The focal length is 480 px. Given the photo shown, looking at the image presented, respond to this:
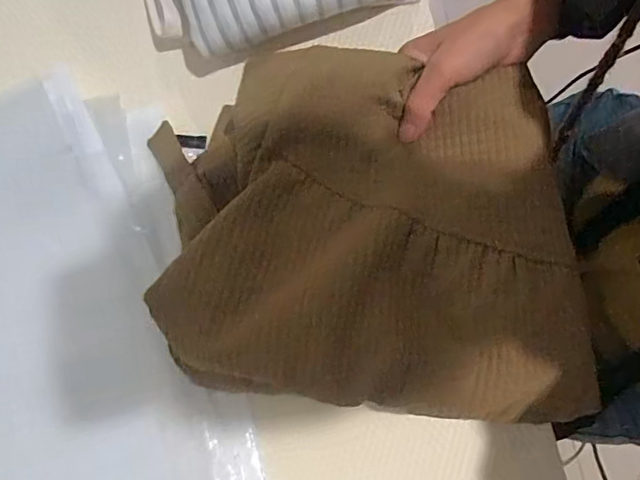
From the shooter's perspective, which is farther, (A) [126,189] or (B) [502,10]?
(A) [126,189]

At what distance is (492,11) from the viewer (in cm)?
32.8

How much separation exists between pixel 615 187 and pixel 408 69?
250 mm

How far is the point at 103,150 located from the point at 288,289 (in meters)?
0.21

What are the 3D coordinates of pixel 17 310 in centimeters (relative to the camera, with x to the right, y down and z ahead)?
(-23.7, 5.6, 40.7)

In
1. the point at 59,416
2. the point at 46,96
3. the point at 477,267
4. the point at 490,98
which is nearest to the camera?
the point at 477,267

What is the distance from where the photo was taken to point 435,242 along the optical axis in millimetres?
321

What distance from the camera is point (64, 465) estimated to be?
37.4 centimetres

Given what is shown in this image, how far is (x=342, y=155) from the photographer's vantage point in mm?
356

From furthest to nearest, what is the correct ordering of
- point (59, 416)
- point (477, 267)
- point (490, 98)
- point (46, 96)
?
point (46, 96) > point (59, 416) > point (490, 98) > point (477, 267)

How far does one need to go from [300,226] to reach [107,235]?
173 mm

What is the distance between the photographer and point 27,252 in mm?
410

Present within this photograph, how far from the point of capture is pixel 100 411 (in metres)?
0.39

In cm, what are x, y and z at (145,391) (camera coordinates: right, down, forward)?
(-13.4, 11.8, 38.7)

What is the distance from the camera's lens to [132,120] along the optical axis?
430 millimetres

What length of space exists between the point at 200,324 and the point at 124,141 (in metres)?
0.19

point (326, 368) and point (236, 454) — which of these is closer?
point (326, 368)

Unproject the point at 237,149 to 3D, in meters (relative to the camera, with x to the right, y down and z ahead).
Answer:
(-0.059, -0.066, 0.362)

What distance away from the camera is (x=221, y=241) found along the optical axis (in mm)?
337

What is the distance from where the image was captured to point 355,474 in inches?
14.26

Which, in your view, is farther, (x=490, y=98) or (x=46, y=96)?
(x=46, y=96)

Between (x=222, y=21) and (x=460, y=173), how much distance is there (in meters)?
0.22
